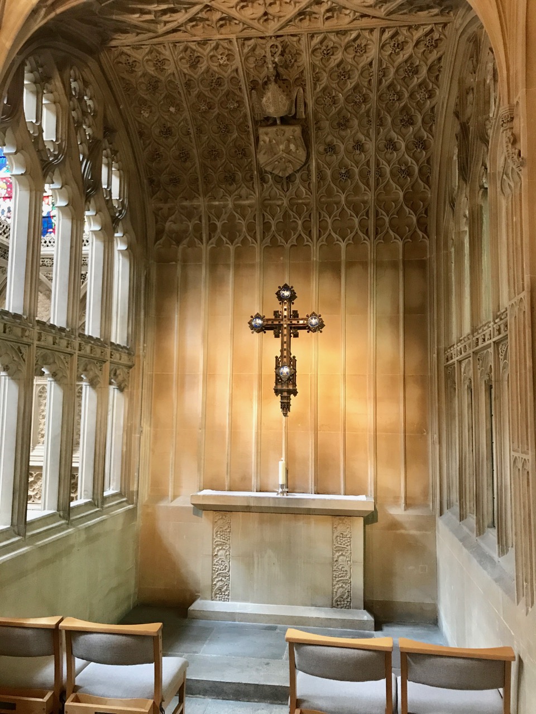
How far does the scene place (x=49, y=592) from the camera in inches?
164

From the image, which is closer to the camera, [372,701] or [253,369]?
[372,701]

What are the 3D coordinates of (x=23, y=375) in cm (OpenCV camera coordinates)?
(-188, 14, 404)

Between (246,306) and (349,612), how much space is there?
11.5 feet

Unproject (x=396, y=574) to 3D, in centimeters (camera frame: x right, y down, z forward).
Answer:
(138, 233, 563)

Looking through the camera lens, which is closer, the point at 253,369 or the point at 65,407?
the point at 65,407

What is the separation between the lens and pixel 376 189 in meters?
6.10

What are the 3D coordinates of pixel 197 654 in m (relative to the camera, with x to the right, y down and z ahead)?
(-0.61, 2.59, 4.55)

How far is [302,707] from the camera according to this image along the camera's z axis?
2693 mm

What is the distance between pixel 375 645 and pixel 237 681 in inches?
80.1

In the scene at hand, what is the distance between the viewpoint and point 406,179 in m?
6.04

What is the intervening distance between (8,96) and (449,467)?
16.9 ft

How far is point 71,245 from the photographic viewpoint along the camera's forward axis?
15.8 feet

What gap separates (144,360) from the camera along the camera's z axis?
6270 millimetres

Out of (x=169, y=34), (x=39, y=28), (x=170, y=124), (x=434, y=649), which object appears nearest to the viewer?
(x=434, y=649)

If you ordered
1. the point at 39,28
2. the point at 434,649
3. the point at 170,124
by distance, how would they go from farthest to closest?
the point at 170,124 > the point at 39,28 > the point at 434,649

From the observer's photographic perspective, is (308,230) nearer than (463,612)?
No

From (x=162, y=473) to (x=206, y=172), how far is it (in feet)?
11.9

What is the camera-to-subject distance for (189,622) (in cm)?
529

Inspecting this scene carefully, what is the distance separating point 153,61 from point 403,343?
3984mm

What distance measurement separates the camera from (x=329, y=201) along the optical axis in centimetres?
625

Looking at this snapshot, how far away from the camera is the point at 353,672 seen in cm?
259

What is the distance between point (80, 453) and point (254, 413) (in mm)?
1937
